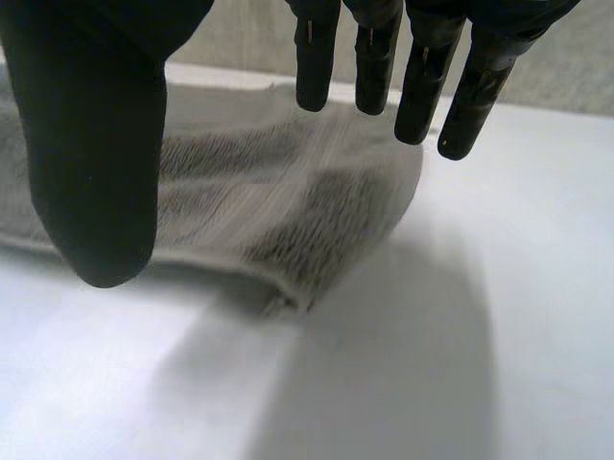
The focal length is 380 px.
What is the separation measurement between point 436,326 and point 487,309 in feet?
0.158

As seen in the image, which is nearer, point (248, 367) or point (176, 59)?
point (248, 367)

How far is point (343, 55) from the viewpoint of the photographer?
24.32 inches

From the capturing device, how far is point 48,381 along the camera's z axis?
10.11 inches

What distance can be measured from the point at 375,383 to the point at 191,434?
12.3 centimetres

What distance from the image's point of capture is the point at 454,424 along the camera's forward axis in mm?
238

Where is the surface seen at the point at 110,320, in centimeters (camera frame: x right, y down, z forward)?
(-15.0, 7.3, 29.1)

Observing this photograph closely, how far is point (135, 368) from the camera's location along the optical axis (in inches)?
10.43

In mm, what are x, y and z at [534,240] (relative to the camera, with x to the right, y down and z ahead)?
(222, 13, 360)

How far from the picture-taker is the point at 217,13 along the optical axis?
0.644 m

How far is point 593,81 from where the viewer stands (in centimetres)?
53.8

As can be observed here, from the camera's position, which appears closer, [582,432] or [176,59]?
[582,432]

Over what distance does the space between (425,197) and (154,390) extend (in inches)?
12.17

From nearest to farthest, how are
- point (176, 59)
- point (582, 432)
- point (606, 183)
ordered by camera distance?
point (582, 432) → point (606, 183) → point (176, 59)

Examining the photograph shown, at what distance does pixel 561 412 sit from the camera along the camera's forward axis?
0.796 ft

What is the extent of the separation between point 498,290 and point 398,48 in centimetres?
43.3

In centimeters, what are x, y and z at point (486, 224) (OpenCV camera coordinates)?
(18.2, -0.2, 37.4)

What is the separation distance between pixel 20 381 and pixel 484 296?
35.0cm

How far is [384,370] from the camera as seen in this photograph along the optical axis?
0.264 m

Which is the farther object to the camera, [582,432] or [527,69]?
[527,69]

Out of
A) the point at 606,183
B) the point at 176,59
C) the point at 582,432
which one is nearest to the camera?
the point at 582,432

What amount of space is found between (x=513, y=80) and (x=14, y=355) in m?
0.680

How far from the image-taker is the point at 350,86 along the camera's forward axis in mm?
615
